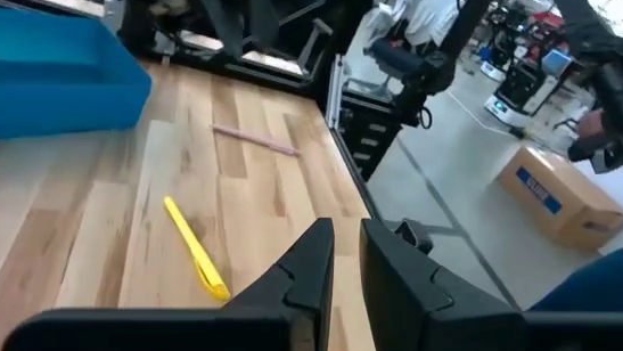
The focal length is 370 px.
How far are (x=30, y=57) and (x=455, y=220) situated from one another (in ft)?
7.88

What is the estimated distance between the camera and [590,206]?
2.53m

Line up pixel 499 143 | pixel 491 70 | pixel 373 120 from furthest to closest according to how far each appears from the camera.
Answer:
1. pixel 491 70
2. pixel 499 143
3. pixel 373 120

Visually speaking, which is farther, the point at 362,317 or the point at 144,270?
the point at 362,317

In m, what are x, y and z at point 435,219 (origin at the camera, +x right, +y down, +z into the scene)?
(0.799, 0.282, 2.362)

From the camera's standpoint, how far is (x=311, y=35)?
2.408 feet

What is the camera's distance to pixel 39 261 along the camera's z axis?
1.024 feet

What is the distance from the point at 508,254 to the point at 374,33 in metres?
2.15

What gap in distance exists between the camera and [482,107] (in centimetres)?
477.3

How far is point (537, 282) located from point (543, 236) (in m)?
0.66

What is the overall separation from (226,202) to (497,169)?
11.652 feet

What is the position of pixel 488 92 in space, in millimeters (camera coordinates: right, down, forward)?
(2369, -1110, 4883)

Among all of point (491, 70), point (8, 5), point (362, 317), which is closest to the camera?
point (362, 317)

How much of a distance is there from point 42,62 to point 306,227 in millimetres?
444

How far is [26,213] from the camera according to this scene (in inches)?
13.45

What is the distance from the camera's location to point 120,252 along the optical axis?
347mm

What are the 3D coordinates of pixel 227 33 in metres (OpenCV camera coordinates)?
(-0.071, -0.120, 0.311)

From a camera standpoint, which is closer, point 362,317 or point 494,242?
point 362,317

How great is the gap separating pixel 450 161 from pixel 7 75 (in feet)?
10.38

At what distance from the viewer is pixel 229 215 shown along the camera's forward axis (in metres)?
0.44

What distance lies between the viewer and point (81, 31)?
1.772ft

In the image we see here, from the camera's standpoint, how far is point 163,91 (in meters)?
0.59

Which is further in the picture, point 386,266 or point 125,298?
point 125,298
